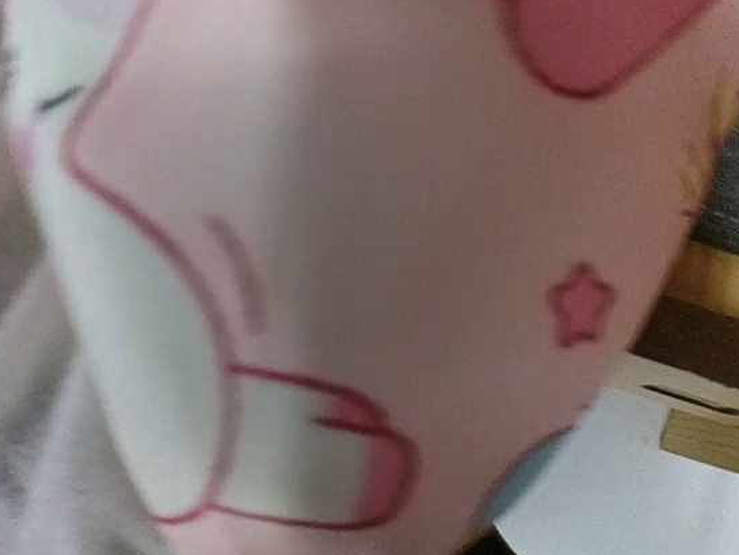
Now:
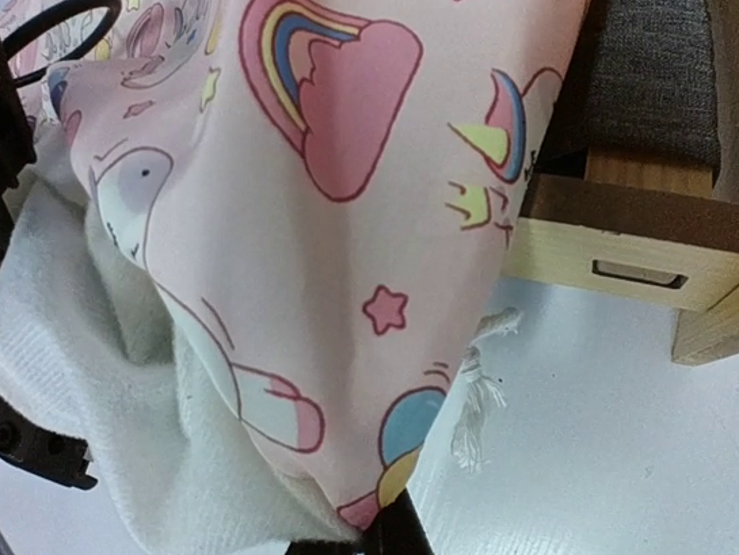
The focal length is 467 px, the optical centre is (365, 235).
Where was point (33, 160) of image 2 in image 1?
moved
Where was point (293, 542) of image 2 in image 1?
on the gripper
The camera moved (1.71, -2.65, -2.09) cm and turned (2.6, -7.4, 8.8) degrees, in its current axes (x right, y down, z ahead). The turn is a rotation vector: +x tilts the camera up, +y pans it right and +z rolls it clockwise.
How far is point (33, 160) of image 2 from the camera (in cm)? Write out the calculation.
Match in image 1: it moved, so can't triangulate
Depth ≈ 8.4 cm
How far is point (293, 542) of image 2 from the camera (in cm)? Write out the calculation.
Match in image 1: it moves with the camera, so can't triangulate
Depth ≈ 6.2 cm
